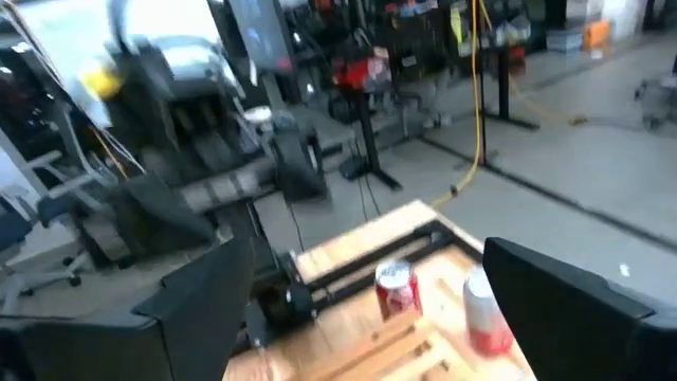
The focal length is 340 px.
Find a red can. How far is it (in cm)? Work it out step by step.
Location: (396, 282)
Edge pixels: (377, 292), (417, 283)
Apparent size = sqrt((417 - 377)^2 + (292 - 283)^2) = 41 px
Real size ≈ 6.0 cm
Depth = focal length * real size / apparent size = 340 * 6.0 / 41 = 49.8 cm
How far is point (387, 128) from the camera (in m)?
3.429
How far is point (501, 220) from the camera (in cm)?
200.3
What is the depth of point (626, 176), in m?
2.098
